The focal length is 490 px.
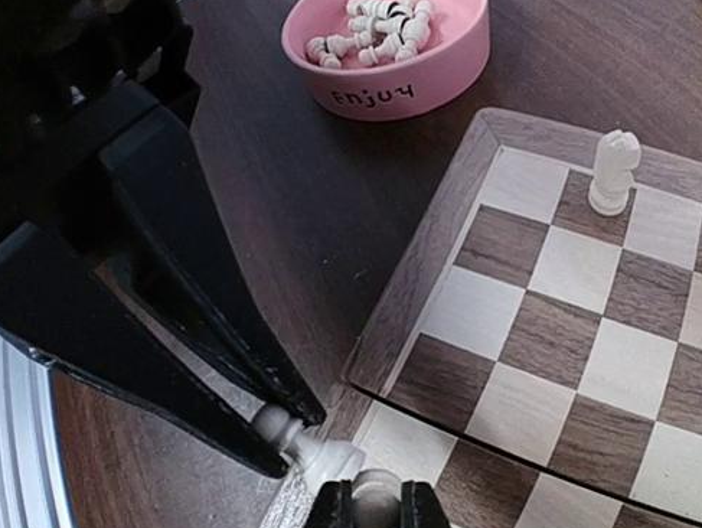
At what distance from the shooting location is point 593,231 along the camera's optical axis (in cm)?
17.6

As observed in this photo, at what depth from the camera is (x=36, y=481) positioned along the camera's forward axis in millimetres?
228

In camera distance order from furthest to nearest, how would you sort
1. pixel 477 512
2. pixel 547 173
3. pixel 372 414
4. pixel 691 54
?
pixel 691 54 > pixel 547 173 > pixel 372 414 > pixel 477 512

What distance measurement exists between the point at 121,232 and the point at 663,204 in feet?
0.64

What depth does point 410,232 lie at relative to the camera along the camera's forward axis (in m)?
0.23

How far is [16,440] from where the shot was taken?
246 millimetres

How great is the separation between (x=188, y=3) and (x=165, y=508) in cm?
45.4

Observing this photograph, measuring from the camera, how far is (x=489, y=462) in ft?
0.49

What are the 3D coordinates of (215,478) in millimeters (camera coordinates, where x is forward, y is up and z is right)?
(202, -97, -62)

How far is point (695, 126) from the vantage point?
20.6cm

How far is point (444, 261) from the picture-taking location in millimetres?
190

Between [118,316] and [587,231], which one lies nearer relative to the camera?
[118,316]

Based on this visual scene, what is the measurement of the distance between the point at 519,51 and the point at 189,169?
0.24m

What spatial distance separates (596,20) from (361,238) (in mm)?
210

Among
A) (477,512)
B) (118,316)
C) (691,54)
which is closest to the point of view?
(118,316)

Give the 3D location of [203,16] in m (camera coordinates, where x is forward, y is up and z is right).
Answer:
(0.406, 0.231, -0.140)

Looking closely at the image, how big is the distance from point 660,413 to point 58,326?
173 millimetres

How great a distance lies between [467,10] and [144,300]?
0.846 feet

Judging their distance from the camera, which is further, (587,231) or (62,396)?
(62,396)

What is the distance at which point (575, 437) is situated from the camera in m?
0.14

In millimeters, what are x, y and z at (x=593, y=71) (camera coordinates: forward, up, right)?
(242, 110, 139)

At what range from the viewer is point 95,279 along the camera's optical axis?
0.08 metres

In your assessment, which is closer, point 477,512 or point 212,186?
point 477,512
